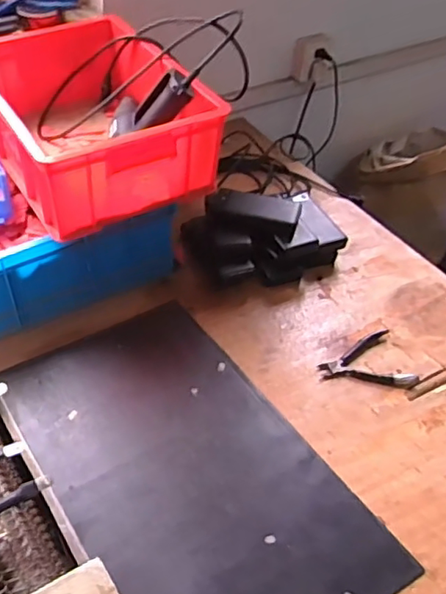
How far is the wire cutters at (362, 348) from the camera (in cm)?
92.4
